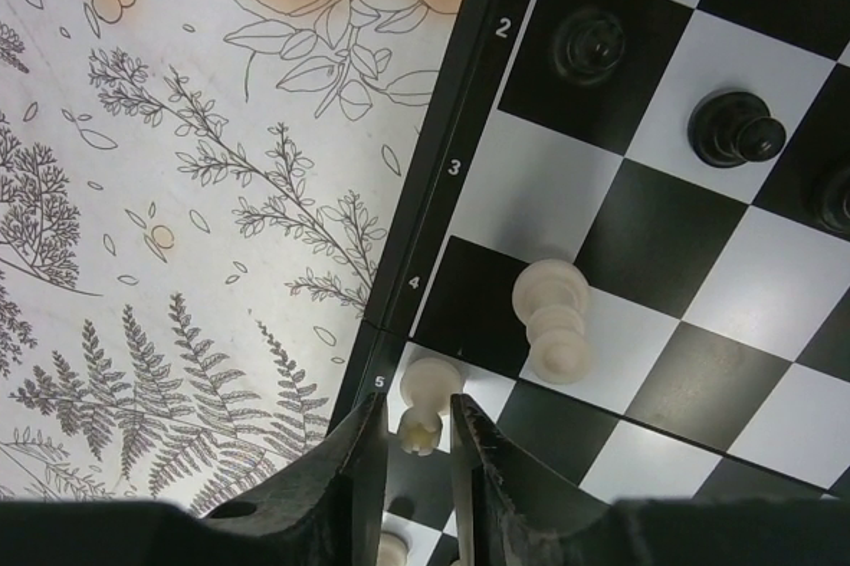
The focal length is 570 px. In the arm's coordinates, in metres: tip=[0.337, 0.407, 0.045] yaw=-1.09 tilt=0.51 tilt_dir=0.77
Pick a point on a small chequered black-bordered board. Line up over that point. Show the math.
Small chequered black-bordered board: at (729, 385)
Going straight down, the gripper lands at: (414, 411)
Error right in the picture ≈ 0.083 m
Error up in the picture ≈ 0.005 m
Picture right, in the arm's axes = (cos(yaw), sin(yaw)) = (cos(-1.09), sin(-1.09)) = (0.462, -0.887)
Picture up, in the arm's axes = (-sin(yaw), cos(yaw)) = (0.887, 0.462)
Move = error right · picture right + error up · picture up = 0.083 · (0.462, -0.887) + 0.005 · (0.887, 0.462) = (0.043, -0.071) m
Goal = tip + move = (0.337, 0.407) + (0.043, -0.071) = (0.380, 0.336) m
Length of the move = √(0.043² + (-0.071)²) = 0.083 m
Lined up to begin with (within 0.02 m)? 0.083 ≥ 0.02, so no
